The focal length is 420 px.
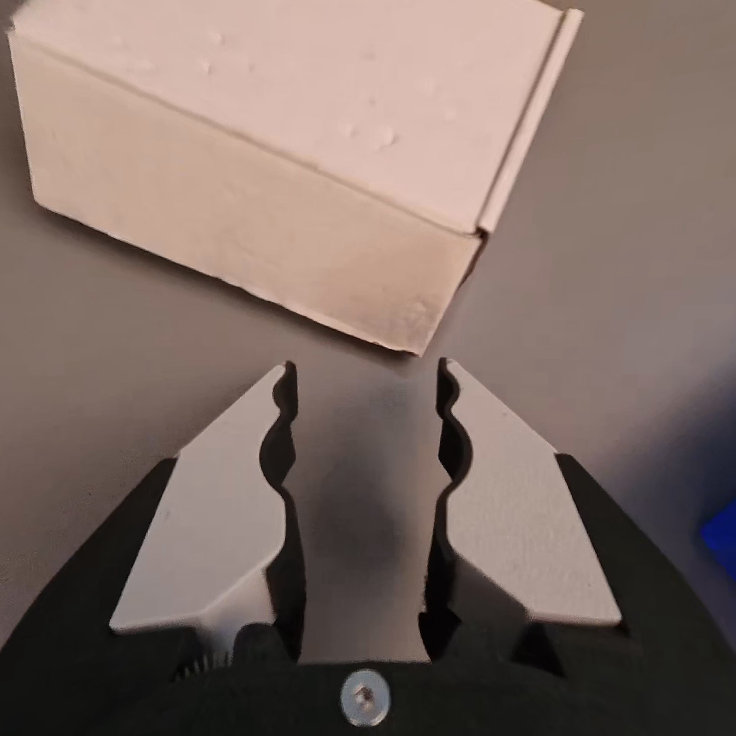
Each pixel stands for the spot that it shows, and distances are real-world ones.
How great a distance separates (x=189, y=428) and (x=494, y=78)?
0.158m

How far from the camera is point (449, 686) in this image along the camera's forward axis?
4.8cm

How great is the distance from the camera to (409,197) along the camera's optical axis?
130 mm

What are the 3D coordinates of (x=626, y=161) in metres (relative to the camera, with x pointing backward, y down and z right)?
(-0.218, -0.100, 0.127)

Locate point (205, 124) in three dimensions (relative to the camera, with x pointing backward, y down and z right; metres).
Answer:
(-0.131, -0.070, -0.048)

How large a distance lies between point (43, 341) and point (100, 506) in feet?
0.212

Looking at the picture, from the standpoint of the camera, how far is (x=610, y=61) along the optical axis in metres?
0.239

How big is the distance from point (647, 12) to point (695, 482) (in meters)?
0.261

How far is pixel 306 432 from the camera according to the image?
0.157m

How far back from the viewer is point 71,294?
0.539ft

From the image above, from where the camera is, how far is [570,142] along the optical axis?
0.716 ft

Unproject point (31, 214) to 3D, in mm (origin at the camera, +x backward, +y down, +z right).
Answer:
(-173, -58, -132)

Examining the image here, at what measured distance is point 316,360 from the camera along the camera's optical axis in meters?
0.167

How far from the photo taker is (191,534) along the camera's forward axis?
7.3 centimetres

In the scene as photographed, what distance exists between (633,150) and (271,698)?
269 millimetres

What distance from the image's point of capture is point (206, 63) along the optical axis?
0.137 m

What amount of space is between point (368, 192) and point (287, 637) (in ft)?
0.465

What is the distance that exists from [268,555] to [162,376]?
111mm
